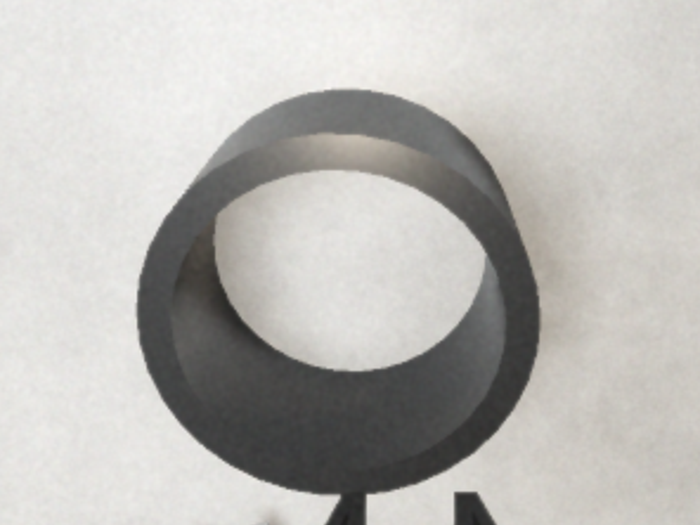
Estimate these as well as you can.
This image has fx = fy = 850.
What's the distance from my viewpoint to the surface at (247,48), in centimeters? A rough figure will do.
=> 22
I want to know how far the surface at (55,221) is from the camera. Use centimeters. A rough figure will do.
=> 24
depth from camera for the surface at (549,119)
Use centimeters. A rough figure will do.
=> 22
